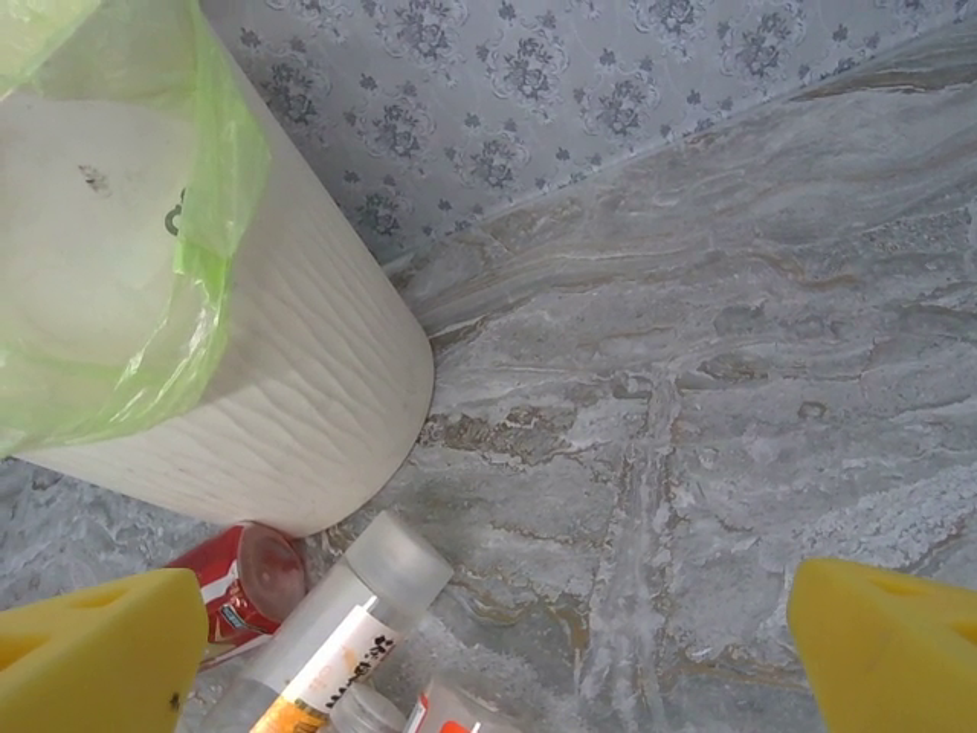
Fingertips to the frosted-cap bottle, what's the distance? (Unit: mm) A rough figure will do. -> 262 millimetres
